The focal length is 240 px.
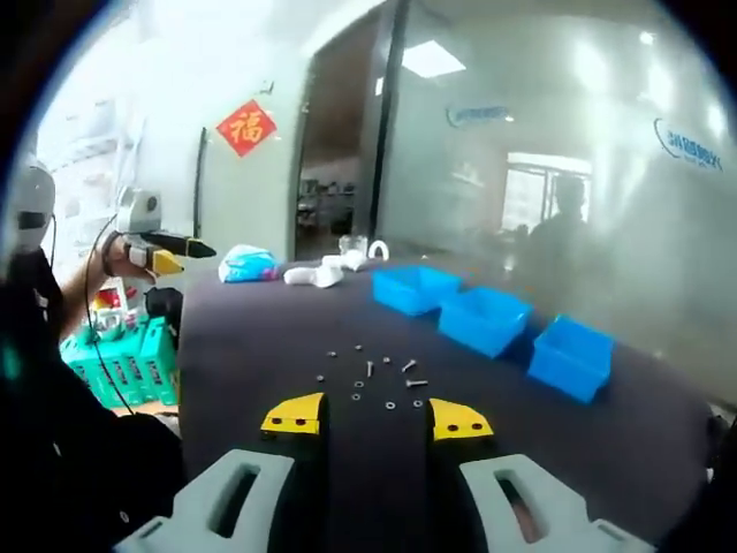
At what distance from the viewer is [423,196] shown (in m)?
0.77

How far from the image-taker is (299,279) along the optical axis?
52.9cm

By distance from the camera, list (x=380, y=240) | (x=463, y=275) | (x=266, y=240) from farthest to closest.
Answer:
(x=266, y=240), (x=380, y=240), (x=463, y=275)

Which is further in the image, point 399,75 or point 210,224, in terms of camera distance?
point 210,224

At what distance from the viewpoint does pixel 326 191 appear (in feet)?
4.76

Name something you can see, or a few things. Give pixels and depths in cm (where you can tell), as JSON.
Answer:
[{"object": "bins", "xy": [416, 288]}, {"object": "loose hardware", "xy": [369, 368], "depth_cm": 27.7}, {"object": "green crate", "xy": [120, 357]}]

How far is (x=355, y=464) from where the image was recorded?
0.15 m

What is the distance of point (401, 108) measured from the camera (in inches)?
30.11

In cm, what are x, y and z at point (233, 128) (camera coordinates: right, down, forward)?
(-100.1, -104.6, 116.7)

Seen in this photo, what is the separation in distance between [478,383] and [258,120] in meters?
1.85

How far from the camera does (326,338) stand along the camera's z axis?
33.4cm

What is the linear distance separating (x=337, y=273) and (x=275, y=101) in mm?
1587

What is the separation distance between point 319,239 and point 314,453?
176.0cm

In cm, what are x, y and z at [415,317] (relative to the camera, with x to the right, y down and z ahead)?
(6.0, 6.0, 43.4)

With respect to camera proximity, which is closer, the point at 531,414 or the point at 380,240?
the point at 531,414

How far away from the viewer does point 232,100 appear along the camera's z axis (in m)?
1.07

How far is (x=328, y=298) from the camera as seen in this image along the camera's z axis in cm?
47.6

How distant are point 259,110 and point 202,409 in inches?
71.63
